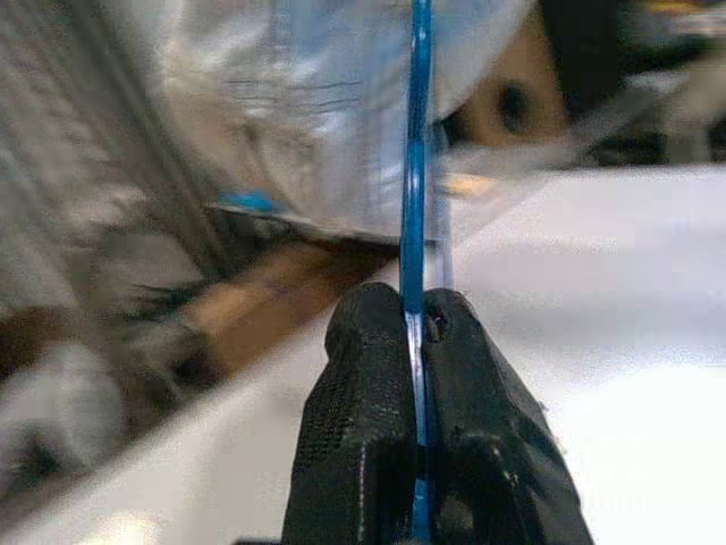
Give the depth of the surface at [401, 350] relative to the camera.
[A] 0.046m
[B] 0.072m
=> B
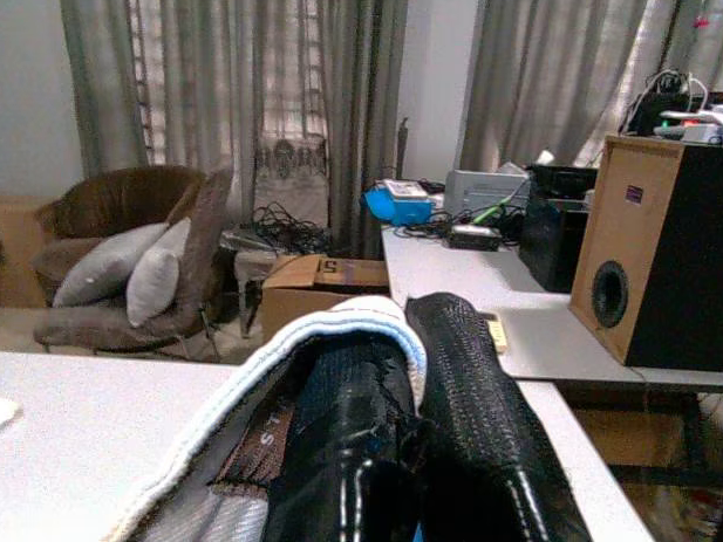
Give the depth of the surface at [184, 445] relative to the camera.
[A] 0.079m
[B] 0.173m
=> A
